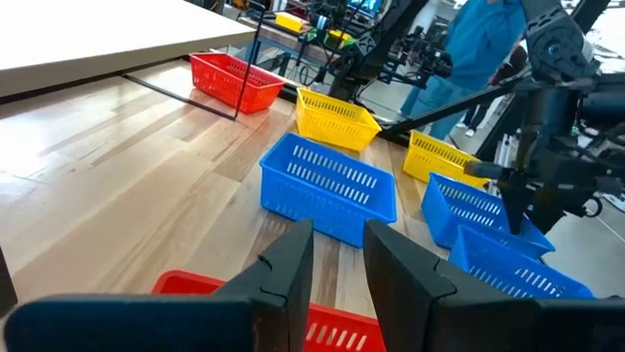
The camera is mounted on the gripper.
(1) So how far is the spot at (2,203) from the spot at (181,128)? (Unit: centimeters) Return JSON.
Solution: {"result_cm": 22.7}
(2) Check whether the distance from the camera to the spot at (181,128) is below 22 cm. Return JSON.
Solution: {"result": false}
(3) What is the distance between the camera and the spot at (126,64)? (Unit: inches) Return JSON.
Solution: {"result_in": 8.3}
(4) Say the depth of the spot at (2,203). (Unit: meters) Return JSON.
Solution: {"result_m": 0.251}
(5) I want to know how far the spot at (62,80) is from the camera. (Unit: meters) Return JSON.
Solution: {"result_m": 0.166}
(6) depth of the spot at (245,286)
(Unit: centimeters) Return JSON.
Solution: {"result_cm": 6.1}
